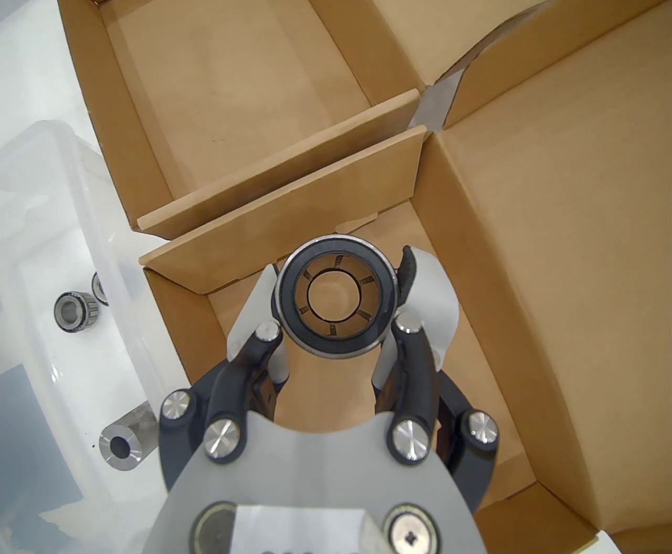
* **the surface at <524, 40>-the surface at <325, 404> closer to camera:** The surface at <524, 40>.
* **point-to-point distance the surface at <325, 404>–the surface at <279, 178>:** 0.187 meters.
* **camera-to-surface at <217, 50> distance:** 0.230 meters.
